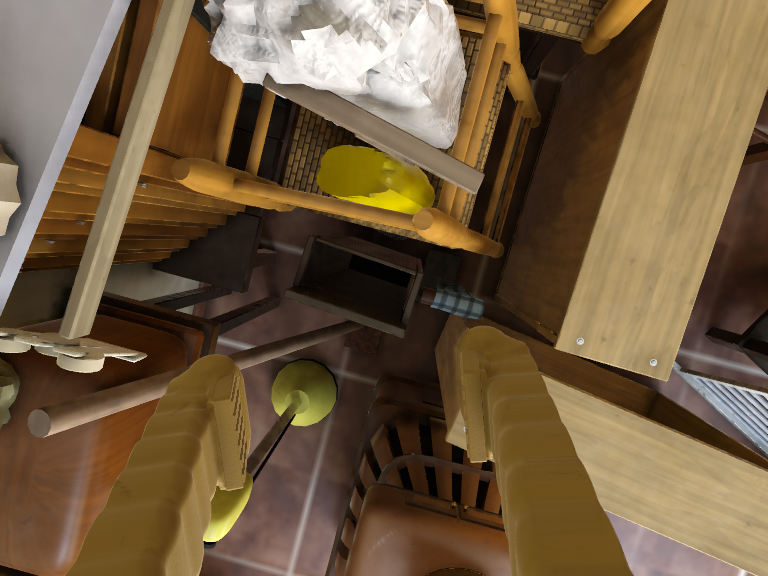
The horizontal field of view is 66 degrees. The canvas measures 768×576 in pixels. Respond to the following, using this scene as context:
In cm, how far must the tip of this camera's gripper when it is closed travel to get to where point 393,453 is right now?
118.2

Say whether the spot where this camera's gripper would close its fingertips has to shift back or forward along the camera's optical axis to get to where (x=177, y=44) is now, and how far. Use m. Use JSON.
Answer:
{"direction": "forward", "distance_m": 0.253}

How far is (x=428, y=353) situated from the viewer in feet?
5.797

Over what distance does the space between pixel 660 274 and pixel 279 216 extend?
1.133 meters

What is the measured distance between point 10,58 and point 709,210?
36.21 inches

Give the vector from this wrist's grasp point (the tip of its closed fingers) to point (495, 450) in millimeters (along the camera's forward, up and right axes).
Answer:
(-64, -4, 43)

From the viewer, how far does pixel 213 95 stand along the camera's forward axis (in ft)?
3.003

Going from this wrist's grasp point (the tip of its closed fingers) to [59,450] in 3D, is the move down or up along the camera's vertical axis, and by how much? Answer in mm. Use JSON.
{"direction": "down", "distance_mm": 166}

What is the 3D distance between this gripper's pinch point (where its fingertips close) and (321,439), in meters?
1.642

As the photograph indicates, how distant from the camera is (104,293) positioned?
3.492 feet

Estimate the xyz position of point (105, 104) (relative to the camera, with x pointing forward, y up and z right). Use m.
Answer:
(0.704, 0.219, -0.332)

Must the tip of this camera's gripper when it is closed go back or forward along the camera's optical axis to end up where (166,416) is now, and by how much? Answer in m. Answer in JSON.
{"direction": "back", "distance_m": 0.046}

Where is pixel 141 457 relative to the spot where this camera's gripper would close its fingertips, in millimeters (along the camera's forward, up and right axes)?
(-73, -4, -52)

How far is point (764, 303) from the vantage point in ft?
5.580

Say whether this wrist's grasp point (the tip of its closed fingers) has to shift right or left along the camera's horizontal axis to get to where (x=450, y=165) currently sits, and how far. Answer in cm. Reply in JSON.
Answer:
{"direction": "right", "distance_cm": 9.2}

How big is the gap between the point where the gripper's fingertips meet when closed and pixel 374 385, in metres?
1.575

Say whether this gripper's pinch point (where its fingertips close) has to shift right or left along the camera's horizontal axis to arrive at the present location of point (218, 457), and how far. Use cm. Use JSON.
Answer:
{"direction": "left", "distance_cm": 4.2}

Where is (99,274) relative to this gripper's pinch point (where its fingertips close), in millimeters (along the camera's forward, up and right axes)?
(257, 52, -223)

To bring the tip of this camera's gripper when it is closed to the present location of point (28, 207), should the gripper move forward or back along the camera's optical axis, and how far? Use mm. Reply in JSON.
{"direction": "forward", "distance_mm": 233}

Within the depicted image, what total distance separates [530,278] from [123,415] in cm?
88.2
